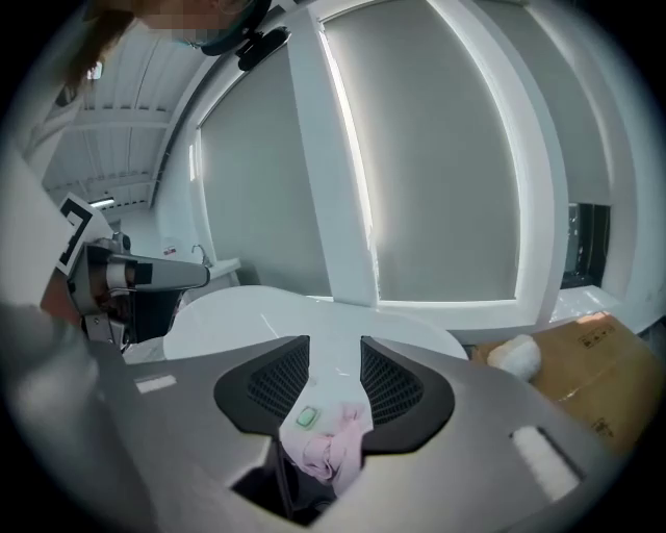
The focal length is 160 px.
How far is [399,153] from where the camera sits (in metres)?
0.633

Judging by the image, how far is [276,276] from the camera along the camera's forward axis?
120.2 cm

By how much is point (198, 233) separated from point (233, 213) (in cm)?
65.1

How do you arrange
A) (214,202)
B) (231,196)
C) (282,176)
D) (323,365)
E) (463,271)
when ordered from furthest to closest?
(214,202)
(231,196)
(282,176)
(323,365)
(463,271)

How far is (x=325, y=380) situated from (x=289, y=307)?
0.472m

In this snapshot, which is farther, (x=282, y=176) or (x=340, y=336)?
(x=282, y=176)

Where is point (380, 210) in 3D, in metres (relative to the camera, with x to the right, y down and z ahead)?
(0.240, -0.249, 0.756)

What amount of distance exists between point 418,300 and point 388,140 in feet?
2.788

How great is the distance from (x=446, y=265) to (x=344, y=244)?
0.526 meters

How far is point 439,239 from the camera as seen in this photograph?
669 millimetres

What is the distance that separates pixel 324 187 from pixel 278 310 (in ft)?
2.494

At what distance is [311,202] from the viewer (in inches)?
35.08

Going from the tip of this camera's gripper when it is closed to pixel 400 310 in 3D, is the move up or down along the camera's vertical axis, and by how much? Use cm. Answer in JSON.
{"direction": "down", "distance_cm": 22.3}

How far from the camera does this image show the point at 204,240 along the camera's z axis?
4.877ft

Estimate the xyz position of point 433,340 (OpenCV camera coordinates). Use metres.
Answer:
(0.355, 0.286, 0.463)

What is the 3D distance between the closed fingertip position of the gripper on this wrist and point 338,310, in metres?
0.706

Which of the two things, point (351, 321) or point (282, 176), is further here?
point (282, 176)

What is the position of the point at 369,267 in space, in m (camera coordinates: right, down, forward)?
(0.180, 0.034, 0.747)

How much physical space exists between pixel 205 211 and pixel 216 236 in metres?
0.352

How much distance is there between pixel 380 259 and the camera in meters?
0.829

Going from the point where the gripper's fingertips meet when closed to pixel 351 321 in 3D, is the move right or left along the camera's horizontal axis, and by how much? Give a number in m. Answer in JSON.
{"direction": "right", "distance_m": 0.098}

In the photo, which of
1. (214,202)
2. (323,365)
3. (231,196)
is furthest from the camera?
(214,202)

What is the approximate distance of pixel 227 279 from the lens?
1102mm

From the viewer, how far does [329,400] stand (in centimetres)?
65.8

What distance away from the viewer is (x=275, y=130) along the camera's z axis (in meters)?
0.849

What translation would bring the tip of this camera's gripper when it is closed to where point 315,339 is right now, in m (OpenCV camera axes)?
(-0.091, 0.407, 0.735)

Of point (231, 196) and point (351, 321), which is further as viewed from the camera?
point (231, 196)
